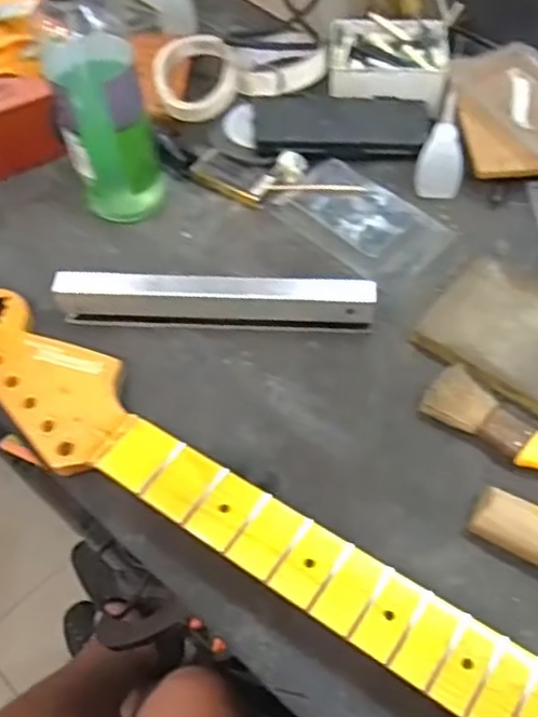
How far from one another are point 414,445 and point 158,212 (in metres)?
0.303

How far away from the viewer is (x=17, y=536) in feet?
4.081

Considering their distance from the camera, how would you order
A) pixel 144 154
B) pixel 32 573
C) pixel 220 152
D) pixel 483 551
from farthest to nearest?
pixel 32 573, pixel 220 152, pixel 144 154, pixel 483 551

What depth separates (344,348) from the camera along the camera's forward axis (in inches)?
20.80

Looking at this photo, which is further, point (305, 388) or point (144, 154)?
point (144, 154)

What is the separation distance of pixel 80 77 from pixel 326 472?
1.104ft

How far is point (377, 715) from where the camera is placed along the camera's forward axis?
0.381 m

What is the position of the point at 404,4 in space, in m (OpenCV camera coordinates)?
(0.137, -0.350, 0.735)

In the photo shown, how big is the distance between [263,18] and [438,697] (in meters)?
0.726

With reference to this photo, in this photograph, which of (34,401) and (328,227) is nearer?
(34,401)

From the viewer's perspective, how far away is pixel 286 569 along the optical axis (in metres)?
0.408

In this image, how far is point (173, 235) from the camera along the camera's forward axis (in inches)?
24.11

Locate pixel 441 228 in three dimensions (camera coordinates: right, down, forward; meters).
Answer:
(0.142, -0.106, 0.589)

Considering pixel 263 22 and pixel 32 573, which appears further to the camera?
pixel 32 573

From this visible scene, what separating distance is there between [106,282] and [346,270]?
18.5 centimetres

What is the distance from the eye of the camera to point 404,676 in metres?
0.370

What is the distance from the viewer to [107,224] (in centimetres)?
62.2

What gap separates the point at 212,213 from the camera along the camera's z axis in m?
0.623

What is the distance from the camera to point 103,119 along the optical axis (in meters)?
0.559

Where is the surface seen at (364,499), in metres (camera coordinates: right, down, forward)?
(0.063, 0.093, 0.458)

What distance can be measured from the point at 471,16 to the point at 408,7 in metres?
0.067

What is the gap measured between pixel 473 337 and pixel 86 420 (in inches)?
10.89

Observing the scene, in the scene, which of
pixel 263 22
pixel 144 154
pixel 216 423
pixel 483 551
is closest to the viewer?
pixel 483 551
